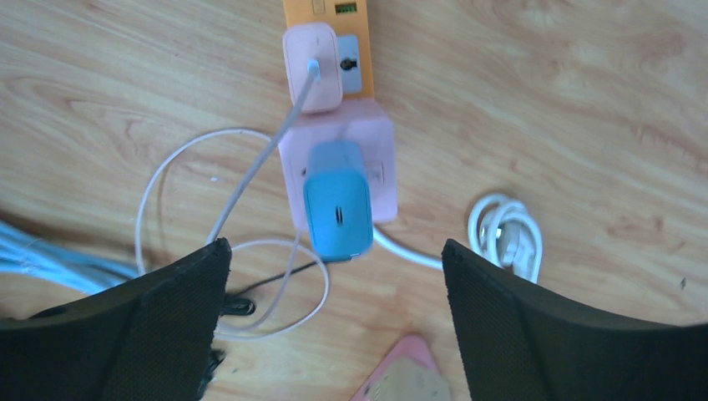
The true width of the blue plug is 2.9 cm.
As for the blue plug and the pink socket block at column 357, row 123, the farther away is the pink socket block.
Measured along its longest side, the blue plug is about 5.8 cm.
